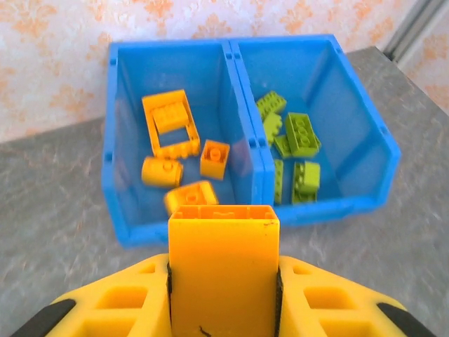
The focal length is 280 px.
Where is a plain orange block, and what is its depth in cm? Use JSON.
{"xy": [215, 152], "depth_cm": 35.7}
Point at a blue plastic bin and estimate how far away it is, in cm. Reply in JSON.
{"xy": [307, 69], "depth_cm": 42.3}
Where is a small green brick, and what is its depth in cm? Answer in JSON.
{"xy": [279, 182], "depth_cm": 37.4}
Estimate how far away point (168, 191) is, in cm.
36.8
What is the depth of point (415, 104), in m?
0.491
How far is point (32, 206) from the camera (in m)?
0.347
